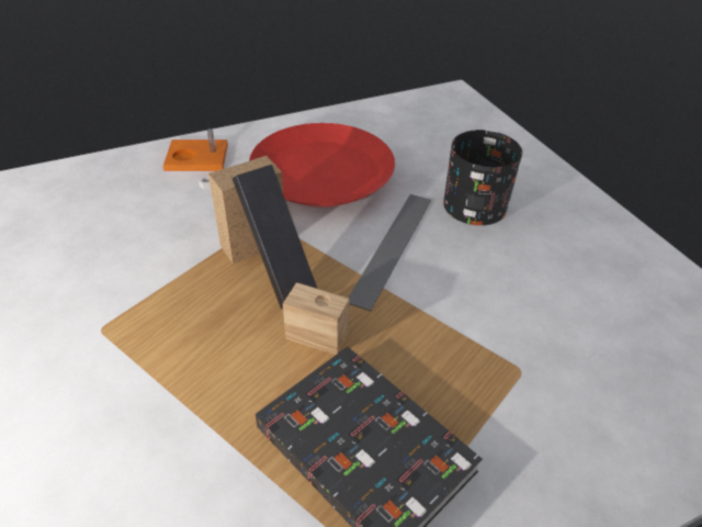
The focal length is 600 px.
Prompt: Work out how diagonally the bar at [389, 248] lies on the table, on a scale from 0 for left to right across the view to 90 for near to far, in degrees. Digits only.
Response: 67

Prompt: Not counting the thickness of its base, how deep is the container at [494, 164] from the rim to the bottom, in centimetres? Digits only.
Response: 10

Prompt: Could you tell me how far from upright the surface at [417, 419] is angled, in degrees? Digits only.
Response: 90

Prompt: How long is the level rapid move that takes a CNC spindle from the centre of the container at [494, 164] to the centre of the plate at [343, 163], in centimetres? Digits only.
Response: 24

